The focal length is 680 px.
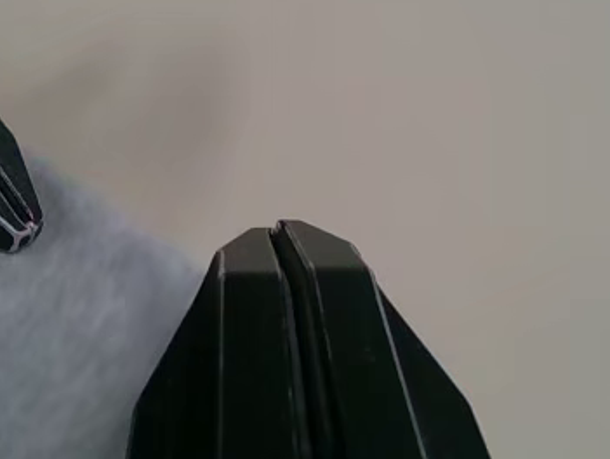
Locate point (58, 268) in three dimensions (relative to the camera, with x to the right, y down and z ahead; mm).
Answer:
(-43, 7, 115)

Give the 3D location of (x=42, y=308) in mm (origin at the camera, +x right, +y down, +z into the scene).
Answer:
(-42, 13, 108)

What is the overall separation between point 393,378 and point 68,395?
0.167 feet

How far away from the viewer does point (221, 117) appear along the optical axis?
178mm

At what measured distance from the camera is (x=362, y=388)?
64mm

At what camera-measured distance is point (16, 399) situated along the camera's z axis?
93mm

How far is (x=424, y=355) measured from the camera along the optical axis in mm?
71

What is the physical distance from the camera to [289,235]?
8.7 cm

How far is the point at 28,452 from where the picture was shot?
0.087 m

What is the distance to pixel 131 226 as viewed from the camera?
0.127 meters

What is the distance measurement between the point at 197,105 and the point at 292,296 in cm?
11.5

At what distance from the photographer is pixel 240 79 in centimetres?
19.3

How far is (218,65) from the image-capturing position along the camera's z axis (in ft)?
0.648

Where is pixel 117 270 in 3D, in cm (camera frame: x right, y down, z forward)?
(-3.2, 0.7, 11.7)
